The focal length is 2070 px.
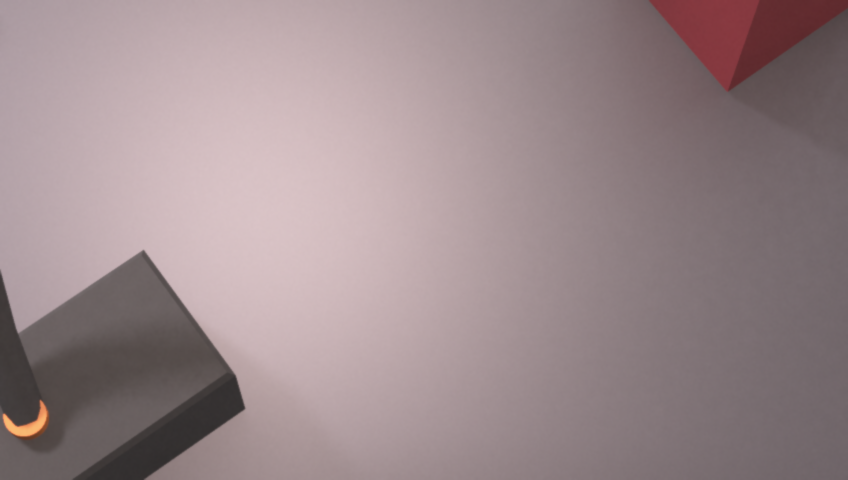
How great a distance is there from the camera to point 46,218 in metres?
0.76

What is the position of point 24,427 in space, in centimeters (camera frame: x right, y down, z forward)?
(-13.1, 6.1, 67.7)

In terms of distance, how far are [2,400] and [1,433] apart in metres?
0.01

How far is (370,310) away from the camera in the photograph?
0.75 meters

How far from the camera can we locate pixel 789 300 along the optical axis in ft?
2.45

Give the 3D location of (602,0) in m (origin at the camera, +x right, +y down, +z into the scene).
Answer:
(0.068, -0.091, 0.789)

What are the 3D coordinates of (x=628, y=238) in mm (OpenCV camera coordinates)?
(75, -1, 756)

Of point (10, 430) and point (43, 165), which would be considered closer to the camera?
point (10, 430)

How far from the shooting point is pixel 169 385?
0.69 metres

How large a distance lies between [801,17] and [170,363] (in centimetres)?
26.2

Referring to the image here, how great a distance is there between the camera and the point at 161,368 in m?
0.69

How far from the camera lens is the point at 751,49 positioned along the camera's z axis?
746 millimetres

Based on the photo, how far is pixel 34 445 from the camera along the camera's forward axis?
680 millimetres

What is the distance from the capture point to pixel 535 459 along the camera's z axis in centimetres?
72.7

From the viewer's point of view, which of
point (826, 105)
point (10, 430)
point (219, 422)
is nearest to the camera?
point (10, 430)

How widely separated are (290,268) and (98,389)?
0.10 meters

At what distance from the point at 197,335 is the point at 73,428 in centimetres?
5.1

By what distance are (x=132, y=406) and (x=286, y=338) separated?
3.02 inches

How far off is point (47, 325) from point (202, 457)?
75 millimetres

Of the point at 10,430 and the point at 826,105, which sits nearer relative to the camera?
the point at 10,430

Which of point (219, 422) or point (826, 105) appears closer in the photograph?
point (219, 422)

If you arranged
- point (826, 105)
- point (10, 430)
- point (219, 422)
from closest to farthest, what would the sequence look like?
point (10, 430) → point (219, 422) → point (826, 105)

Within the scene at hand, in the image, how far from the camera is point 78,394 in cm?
68.6
